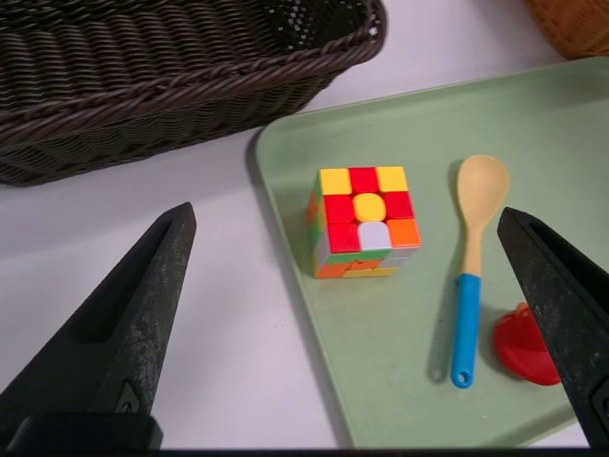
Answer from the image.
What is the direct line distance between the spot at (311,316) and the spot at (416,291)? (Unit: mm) 80 millimetres
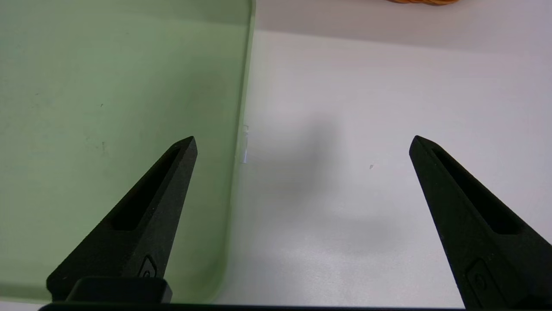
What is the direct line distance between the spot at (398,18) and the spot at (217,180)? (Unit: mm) 208 millimetres
